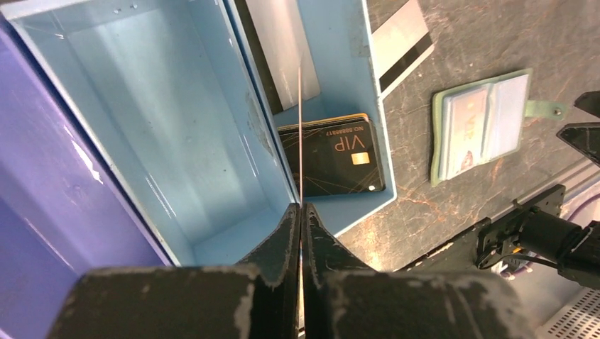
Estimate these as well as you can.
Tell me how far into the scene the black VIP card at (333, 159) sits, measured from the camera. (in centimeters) 21.4 cm.
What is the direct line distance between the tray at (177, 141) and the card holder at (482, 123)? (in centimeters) 31.3 cm.
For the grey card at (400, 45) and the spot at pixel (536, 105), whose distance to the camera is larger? The spot at pixel (536, 105).
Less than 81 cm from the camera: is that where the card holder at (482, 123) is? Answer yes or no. Yes.
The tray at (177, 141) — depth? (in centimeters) 21.1 cm.
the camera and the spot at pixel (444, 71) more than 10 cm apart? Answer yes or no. Yes.
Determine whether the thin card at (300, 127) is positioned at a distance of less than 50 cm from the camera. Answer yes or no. Yes.
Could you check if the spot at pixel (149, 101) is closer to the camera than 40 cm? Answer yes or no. Yes.
